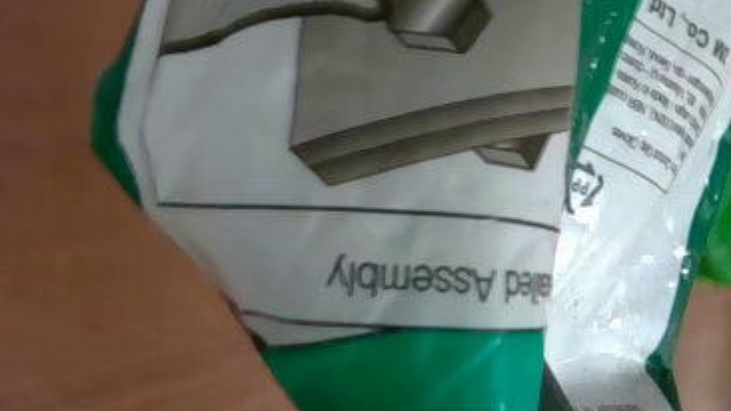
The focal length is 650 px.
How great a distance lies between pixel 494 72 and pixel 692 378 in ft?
1.28

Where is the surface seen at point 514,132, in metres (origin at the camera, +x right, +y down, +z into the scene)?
(0.015, -0.007, 0.063)

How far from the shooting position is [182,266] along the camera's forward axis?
1.023ft

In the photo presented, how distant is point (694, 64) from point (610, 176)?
0.03 meters

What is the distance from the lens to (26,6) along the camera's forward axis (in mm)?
301

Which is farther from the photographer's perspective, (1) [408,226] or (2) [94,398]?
(2) [94,398]

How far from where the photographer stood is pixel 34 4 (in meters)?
0.30

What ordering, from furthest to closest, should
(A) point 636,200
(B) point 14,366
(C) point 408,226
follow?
(B) point 14,366 → (A) point 636,200 → (C) point 408,226

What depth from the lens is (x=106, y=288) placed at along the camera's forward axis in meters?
0.30

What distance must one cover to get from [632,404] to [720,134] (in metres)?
0.07

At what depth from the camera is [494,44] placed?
2.53 inches

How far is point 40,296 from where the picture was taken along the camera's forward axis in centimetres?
29.6

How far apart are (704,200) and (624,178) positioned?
0.087ft

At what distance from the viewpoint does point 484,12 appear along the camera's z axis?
2.56 inches

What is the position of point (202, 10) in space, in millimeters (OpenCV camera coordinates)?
(-17, -21, 71)

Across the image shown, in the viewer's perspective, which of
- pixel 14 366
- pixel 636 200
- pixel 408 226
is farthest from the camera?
pixel 14 366

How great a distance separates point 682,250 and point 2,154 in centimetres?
27.2

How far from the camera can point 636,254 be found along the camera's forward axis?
13.7cm

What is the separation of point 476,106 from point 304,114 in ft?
0.06

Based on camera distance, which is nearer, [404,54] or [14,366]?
[404,54]

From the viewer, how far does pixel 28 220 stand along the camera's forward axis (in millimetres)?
297

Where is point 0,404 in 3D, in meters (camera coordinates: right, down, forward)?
(-0.142, 0.078, 0.291)

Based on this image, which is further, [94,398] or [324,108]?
[94,398]
